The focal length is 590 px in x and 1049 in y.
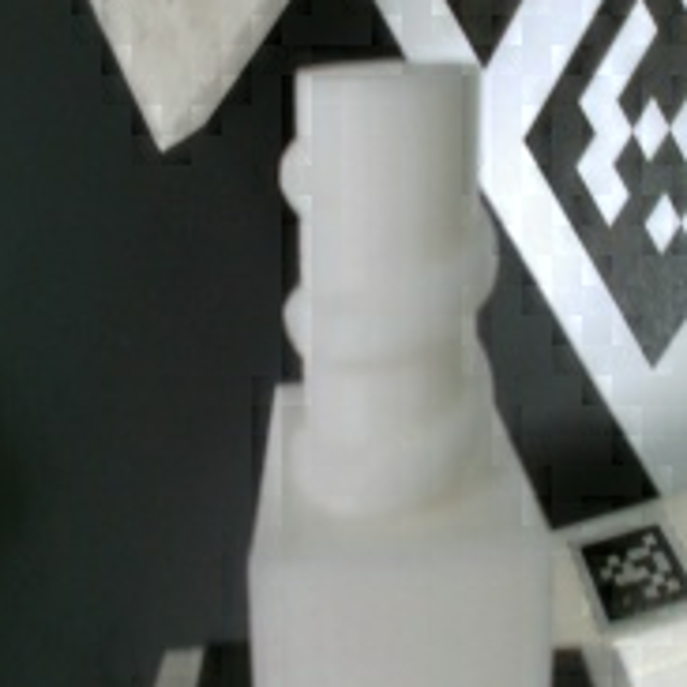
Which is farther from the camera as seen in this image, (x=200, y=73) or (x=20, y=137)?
(x=20, y=137)

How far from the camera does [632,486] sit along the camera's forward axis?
0.16 m

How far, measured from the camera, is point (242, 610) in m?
0.17

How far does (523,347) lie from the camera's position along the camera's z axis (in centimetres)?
15.1

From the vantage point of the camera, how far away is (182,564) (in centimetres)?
16.6

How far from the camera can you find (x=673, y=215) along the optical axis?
0.14m

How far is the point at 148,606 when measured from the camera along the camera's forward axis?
0.17m

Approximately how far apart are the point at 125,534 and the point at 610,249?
0.13 m

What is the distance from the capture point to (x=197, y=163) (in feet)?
0.48

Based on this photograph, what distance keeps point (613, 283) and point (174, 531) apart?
0.12 meters

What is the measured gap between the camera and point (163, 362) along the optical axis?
15.6 cm

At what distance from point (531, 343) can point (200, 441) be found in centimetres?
8.8

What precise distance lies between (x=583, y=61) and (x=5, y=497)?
0.534 ft

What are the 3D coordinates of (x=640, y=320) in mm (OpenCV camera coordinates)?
(74, -3, 148)

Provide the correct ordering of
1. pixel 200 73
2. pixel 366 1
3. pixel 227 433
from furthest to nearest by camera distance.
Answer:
pixel 227 433 → pixel 366 1 → pixel 200 73

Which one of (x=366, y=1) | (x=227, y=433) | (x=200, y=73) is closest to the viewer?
(x=200, y=73)

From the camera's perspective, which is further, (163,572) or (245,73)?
(163,572)

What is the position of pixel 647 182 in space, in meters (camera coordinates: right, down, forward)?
(0.072, -0.022, 0.142)

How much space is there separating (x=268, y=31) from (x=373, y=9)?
25mm

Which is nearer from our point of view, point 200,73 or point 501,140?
point 200,73

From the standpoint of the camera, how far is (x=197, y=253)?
0.495 feet

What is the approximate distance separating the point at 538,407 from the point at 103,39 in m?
0.12

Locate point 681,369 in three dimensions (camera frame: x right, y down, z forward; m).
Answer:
(0.085, 0.004, 0.149)
